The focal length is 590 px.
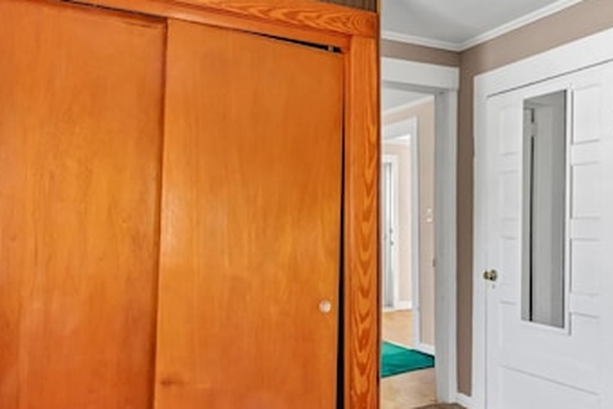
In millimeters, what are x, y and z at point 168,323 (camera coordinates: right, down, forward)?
(-525, 461, 2277)

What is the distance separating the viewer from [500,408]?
11.2 feet

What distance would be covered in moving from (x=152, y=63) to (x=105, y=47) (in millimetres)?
171

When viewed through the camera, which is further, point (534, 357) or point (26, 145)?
point (534, 357)

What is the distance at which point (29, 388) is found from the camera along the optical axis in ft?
6.93

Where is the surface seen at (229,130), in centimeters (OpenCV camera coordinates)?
(-30, -29, 242)

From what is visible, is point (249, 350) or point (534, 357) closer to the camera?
point (249, 350)

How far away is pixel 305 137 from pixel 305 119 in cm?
8

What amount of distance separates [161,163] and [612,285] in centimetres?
212

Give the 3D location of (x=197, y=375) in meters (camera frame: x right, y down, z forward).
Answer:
(-0.43, 0.68, 2.31)

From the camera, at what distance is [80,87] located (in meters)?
2.22

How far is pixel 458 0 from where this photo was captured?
10.1 feet

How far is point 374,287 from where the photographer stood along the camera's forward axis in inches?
105

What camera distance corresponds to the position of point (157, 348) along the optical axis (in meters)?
2.26

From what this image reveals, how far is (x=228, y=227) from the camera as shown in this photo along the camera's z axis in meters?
2.40

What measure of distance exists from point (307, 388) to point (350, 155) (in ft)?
3.42

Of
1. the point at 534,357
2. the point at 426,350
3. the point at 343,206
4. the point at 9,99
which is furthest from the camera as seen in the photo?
the point at 426,350

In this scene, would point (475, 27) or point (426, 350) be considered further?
point (426, 350)

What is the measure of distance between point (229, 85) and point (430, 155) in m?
3.28

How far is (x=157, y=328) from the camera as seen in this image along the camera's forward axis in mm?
2271

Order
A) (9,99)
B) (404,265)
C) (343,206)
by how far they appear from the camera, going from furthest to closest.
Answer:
1. (404,265)
2. (343,206)
3. (9,99)

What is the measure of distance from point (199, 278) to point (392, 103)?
3.76 metres

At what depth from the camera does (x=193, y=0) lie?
93.0 inches
